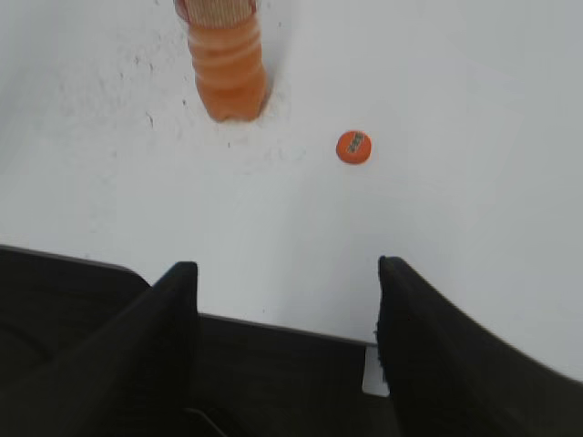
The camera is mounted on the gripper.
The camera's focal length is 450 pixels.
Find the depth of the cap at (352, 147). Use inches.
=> I'd estimate 14.5in.
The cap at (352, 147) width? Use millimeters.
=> It measures about 30mm.
